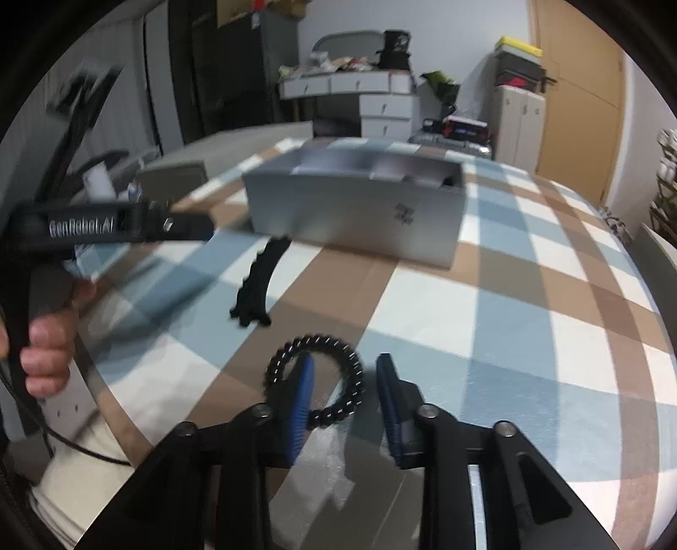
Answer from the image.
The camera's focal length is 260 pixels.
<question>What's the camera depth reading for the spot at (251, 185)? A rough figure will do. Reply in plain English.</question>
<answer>The range from the camera to the spot at (251, 185) is 198mm.</answer>
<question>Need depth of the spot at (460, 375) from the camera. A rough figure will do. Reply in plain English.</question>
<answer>The distance between the lens and the spot at (460, 375) is 125mm.</answer>
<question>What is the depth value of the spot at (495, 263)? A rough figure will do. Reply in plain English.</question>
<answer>Measured from the camera, the spot at (495, 263) is 194mm away.</answer>
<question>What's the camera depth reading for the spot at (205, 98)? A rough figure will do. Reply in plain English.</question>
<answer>The spot at (205, 98) appears at a camera distance of 1623mm.</answer>
